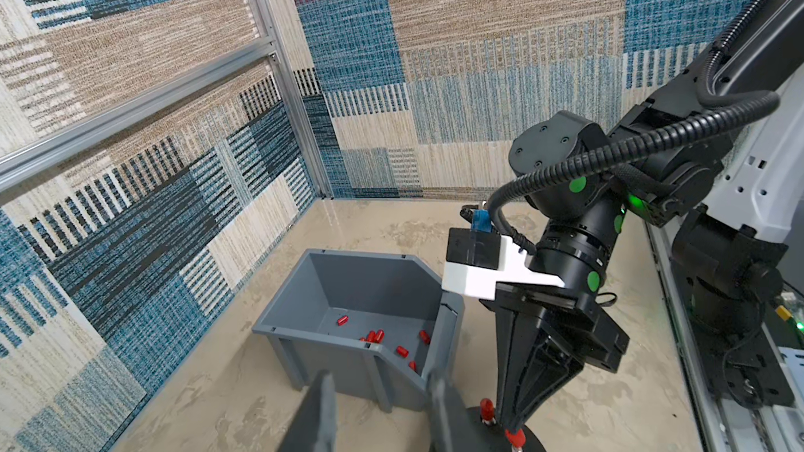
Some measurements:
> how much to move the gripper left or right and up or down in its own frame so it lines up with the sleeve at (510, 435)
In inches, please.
Right: 4.0 in; down: 9.2 in.
